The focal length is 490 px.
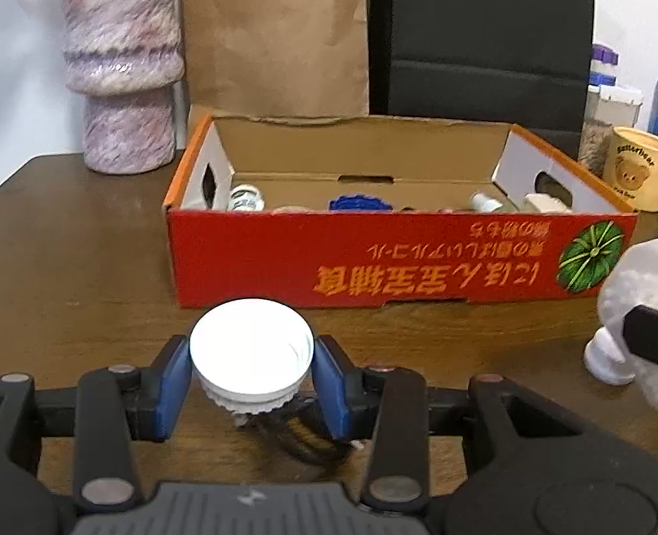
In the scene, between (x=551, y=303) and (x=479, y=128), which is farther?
(x=479, y=128)

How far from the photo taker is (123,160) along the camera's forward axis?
491 mm

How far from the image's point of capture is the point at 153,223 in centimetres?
40.7

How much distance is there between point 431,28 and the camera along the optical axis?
1.520ft

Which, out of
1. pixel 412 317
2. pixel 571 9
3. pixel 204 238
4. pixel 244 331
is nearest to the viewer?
pixel 244 331

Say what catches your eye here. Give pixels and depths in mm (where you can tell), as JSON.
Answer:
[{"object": "red cardboard box", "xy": [395, 258], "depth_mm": 301}, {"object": "brown wooden table", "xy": [46, 261], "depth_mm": 342}, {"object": "white ribbed bottle cap", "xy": [251, 358], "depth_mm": 149}, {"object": "black cable", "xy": [309, 446]}]

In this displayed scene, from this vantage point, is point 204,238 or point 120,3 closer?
point 204,238

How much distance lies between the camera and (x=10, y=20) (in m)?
0.481

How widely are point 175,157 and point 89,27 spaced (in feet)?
0.628

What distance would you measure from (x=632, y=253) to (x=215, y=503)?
18.3 centimetres

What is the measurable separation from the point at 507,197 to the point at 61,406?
0.494 m

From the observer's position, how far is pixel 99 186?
47.0cm

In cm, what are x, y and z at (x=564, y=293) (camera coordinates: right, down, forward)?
(17.7, 2.2, 33.9)

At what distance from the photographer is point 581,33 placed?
1.555ft

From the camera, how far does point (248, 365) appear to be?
14.7cm

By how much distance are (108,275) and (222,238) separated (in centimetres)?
11.6

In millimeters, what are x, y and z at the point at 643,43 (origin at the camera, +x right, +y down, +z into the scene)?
(516, -331, 604)

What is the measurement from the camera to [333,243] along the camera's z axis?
290 millimetres
